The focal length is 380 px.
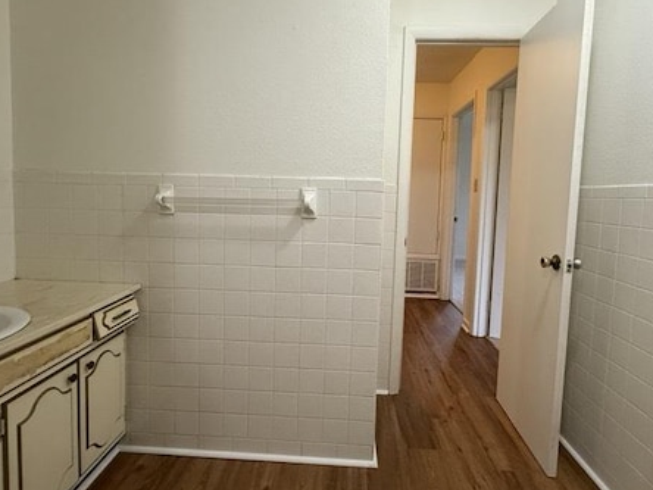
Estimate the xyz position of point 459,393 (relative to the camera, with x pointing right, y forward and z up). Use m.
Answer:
(0.84, 2.42, -0.92)

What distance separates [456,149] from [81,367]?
3950 mm

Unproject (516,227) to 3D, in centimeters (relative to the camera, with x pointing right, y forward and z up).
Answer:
(107, 208, 11)

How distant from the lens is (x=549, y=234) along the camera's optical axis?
1.72 m

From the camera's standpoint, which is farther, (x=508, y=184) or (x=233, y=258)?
(x=508, y=184)

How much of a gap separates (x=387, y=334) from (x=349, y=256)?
90cm

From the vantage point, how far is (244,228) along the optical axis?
1678mm

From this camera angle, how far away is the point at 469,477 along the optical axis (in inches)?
67.7

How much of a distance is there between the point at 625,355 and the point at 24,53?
285 cm

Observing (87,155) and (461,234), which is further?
(461,234)

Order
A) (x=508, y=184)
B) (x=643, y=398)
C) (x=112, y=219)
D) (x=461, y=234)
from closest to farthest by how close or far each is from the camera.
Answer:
(x=643, y=398)
(x=112, y=219)
(x=508, y=184)
(x=461, y=234)

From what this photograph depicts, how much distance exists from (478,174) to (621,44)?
1.70 metres

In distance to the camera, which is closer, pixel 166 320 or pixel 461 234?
pixel 166 320

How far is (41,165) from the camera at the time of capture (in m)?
1.70

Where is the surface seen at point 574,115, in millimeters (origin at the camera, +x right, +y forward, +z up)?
(1033, 1513, 543)

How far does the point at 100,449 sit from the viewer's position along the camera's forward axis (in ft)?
5.33

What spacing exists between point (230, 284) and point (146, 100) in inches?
34.9

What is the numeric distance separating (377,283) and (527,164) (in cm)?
107

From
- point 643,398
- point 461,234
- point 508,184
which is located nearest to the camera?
point 643,398

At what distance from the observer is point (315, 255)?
1.67 meters

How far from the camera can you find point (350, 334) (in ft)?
5.61

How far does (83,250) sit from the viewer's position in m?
1.74

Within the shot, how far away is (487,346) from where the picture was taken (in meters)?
3.18
